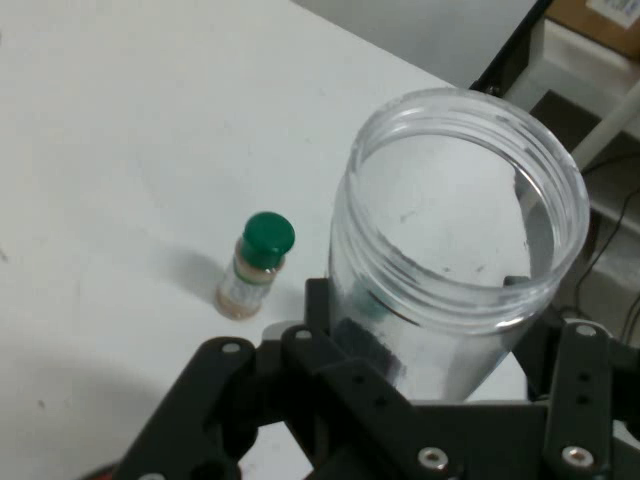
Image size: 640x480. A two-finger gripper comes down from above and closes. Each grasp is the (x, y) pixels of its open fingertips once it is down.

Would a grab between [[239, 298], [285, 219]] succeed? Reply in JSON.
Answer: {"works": true}

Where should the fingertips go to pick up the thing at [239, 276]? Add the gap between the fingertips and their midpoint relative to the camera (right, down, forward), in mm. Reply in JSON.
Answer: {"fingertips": [[224, 236], [296, 273]], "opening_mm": 59, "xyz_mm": [-44, 11, 445]}

